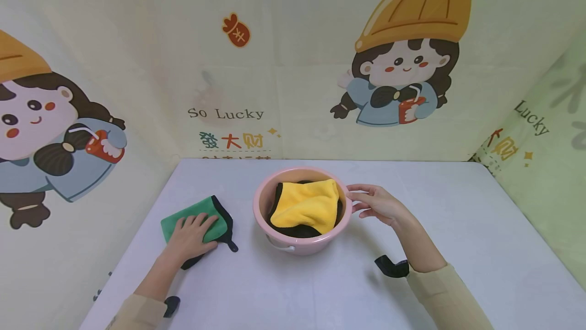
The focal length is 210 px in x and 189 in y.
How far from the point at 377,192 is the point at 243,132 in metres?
0.419

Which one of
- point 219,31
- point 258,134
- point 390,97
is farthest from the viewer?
point 258,134

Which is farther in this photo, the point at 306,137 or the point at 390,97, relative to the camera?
the point at 306,137

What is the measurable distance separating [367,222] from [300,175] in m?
0.221

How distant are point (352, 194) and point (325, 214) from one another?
2.73 inches

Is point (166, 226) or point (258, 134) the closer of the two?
point (166, 226)

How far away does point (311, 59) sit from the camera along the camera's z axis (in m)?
0.465

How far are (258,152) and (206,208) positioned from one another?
0.251 m

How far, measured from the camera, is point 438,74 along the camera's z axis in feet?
1.603

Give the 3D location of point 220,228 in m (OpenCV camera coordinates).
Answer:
(-0.177, 0.171, 0.513)

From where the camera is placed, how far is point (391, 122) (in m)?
0.583

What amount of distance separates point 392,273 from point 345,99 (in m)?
0.437

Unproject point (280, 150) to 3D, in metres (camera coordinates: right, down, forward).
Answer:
(-0.043, -0.050, 0.690)

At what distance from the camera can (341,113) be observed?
0.577m

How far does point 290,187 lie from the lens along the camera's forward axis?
48.1 centimetres

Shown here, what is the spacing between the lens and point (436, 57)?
45.9 centimetres

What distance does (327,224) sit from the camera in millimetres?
417

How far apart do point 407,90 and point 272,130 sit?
14.55 inches

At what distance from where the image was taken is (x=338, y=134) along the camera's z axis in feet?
2.068

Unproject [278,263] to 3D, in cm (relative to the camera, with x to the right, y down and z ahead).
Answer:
(-3.5, 25.0, 48.1)

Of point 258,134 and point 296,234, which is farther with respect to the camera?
point 258,134

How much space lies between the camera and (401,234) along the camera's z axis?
0.370m

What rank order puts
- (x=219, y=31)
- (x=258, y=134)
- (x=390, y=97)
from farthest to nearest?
(x=258, y=134) → (x=390, y=97) → (x=219, y=31)
